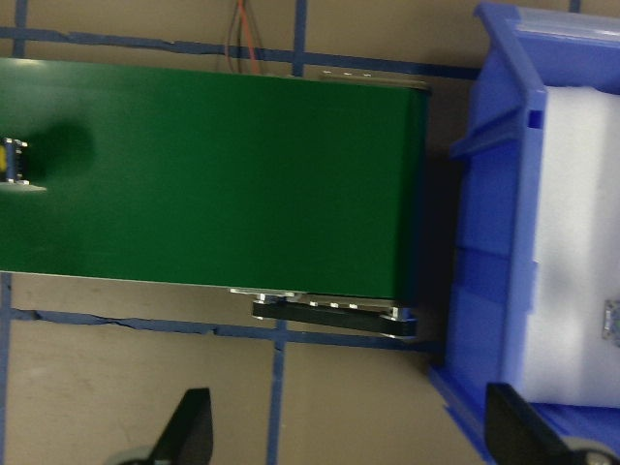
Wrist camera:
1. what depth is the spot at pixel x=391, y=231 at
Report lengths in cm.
about 31.4 centimeters
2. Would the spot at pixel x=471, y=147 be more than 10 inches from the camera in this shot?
yes
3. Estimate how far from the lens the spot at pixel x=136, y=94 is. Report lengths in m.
about 0.306 meters
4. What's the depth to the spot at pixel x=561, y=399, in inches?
about 14.6 inches
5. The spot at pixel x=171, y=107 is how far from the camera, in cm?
about 30.7 centimeters
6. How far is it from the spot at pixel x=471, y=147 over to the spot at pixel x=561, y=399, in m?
about 0.225 meters
